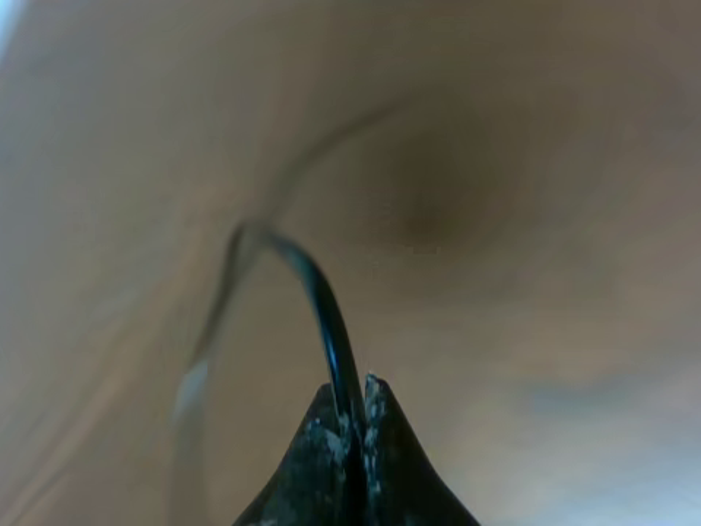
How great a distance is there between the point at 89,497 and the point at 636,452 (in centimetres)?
32.8

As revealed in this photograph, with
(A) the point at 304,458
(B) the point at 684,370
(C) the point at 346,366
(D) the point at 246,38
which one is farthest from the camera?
(D) the point at 246,38

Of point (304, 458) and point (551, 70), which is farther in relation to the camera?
point (551, 70)

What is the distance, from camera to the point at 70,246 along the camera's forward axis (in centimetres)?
35.1

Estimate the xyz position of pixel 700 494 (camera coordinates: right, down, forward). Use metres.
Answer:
(0.129, 0.085, 0.175)

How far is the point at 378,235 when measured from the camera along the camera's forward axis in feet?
0.792

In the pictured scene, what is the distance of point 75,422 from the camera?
1.084ft

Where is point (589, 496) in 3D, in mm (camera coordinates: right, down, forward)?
(96, 93, 190)

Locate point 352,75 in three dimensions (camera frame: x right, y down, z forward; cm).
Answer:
(0.1, -10.2, 25.7)

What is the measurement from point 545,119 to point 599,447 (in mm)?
140

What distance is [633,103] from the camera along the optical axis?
0.197 m

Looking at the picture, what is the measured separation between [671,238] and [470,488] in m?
0.133

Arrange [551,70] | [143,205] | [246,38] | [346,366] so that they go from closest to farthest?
[551,70], [346,366], [246,38], [143,205]

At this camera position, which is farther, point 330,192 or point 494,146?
point 330,192

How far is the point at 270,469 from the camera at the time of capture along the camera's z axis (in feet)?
0.840

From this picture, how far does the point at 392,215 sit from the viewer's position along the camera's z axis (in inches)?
9.43

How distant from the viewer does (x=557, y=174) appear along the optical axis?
0.680ft

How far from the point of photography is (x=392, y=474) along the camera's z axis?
0.209 ft

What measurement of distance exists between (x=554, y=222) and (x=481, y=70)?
0.267 ft

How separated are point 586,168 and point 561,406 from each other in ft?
0.331

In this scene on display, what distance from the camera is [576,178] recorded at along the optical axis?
0.668 ft

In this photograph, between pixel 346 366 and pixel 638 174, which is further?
pixel 346 366

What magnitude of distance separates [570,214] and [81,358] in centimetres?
32.7
